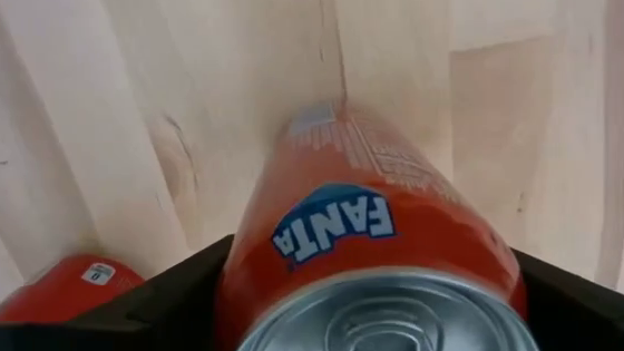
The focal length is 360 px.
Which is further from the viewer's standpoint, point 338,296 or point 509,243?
point 509,243

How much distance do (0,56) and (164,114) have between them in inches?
2.68

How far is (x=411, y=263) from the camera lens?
0.199 feet

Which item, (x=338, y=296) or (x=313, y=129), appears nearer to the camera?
(x=338, y=296)

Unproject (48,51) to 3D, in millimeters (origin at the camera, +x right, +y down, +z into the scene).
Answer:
(-109, -51, 154)

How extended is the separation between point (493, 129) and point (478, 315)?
124mm

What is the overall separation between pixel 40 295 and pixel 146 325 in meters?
0.129

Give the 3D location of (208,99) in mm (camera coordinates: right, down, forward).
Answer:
(-45, -33, 161)

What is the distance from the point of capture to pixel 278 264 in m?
0.065

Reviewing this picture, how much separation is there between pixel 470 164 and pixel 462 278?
4.87 inches

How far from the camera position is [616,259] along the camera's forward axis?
0.625 feet

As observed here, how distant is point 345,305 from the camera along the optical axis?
2.49 inches

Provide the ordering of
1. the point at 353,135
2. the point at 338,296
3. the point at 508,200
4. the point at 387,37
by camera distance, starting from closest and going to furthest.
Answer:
the point at 338,296
the point at 353,135
the point at 387,37
the point at 508,200

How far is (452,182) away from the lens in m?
0.175

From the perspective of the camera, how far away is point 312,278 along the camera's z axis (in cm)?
6.2

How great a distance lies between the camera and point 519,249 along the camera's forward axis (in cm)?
18.8

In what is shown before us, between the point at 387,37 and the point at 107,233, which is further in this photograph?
the point at 107,233

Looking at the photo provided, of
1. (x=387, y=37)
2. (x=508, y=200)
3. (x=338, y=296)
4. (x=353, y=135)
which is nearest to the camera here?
(x=338, y=296)

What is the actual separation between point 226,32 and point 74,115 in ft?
0.256

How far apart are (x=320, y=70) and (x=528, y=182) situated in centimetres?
11.6

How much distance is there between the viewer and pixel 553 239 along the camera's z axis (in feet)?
0.610

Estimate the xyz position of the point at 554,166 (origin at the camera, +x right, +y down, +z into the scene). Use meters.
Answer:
(0.119, -0.004, 0.172)

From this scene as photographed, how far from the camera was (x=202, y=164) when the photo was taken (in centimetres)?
17.1
